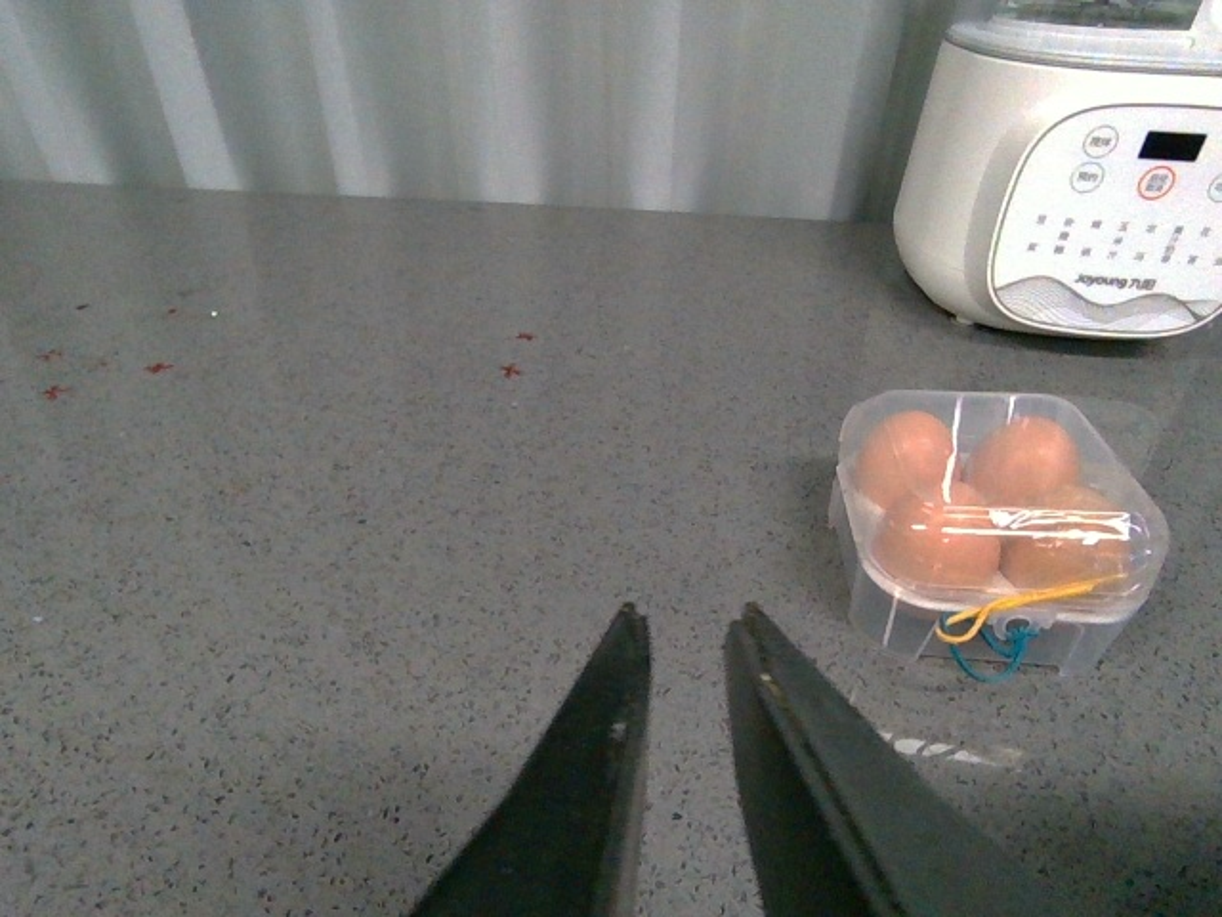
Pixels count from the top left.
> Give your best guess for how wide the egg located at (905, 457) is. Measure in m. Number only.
0.040
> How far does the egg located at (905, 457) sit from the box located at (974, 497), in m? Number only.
0.033
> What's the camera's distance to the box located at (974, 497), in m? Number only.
0.265
